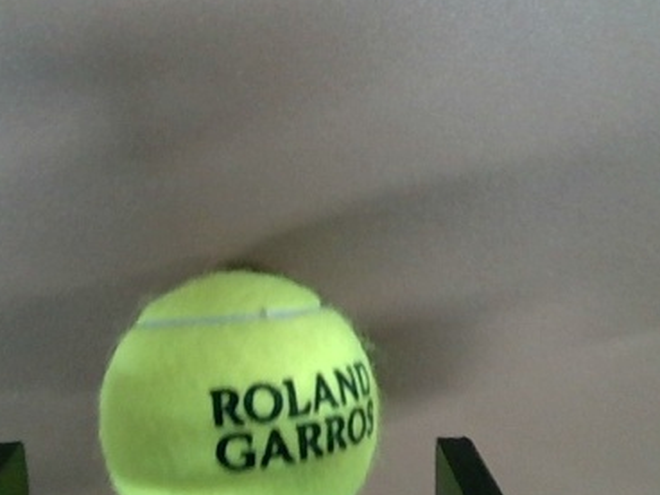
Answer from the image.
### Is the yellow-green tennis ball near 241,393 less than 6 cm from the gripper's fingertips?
yep

